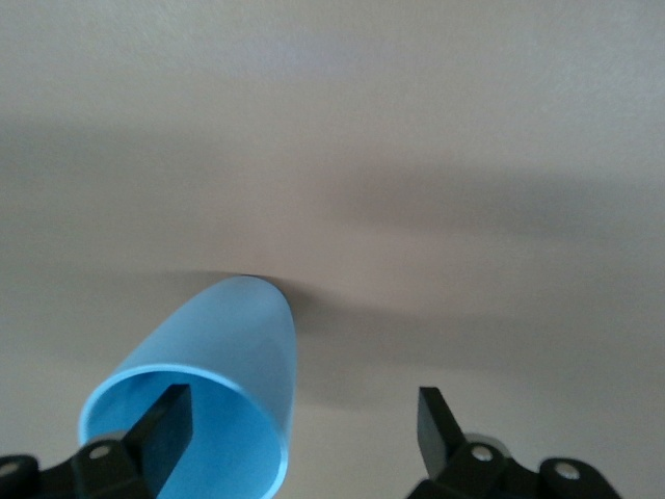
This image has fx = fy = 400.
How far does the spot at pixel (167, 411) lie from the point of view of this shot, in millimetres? It's about 130 millimetres away.
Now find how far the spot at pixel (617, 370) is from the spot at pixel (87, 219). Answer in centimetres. Around 33.1 centimetres.
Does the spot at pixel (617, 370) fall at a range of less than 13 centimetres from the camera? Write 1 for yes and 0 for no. 0
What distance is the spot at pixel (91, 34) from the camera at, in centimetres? Roughly 19.2 centimetres.
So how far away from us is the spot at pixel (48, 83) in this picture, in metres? Depth: 0.200 metres.
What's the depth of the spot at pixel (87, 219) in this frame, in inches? 8.9 inches.
